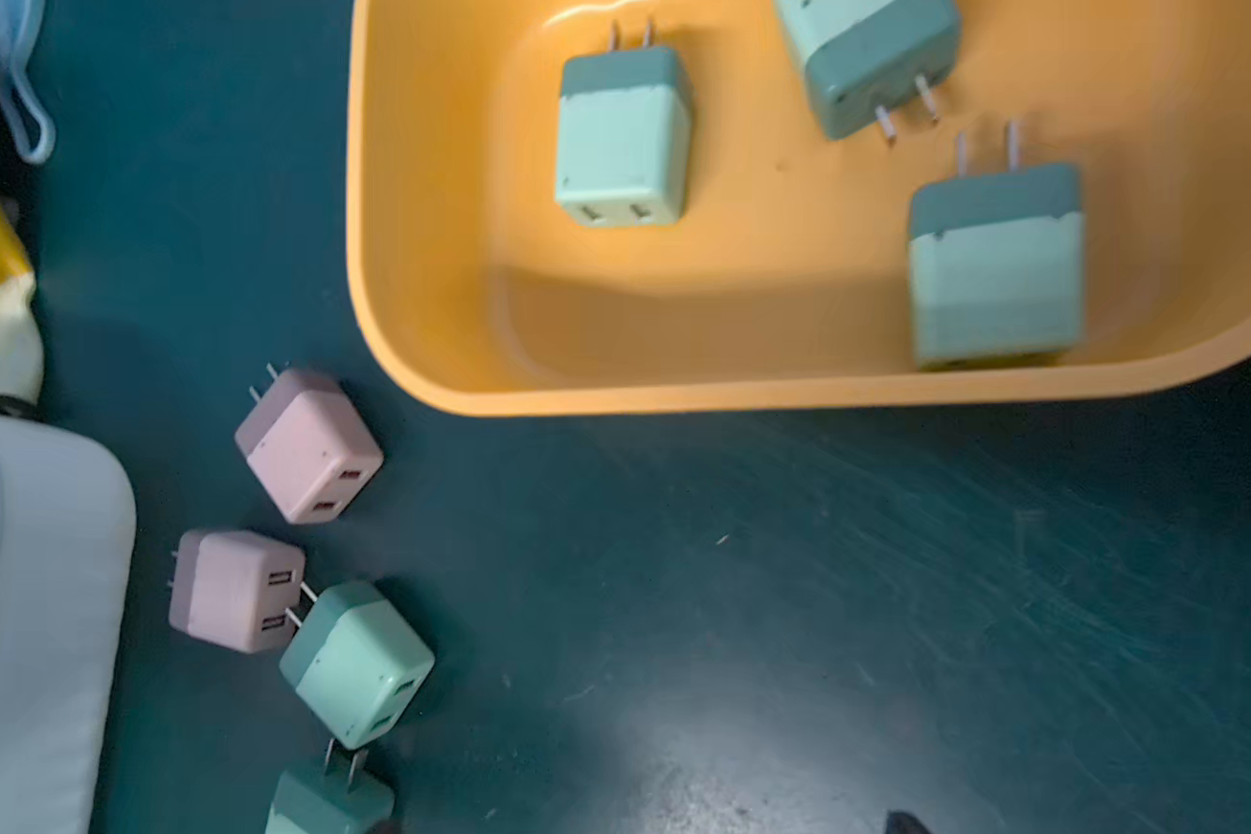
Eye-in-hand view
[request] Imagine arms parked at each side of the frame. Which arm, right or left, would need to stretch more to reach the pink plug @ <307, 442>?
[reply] right
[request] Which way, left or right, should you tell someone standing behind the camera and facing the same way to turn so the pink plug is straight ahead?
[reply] left
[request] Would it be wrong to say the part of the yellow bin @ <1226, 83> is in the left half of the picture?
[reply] yes
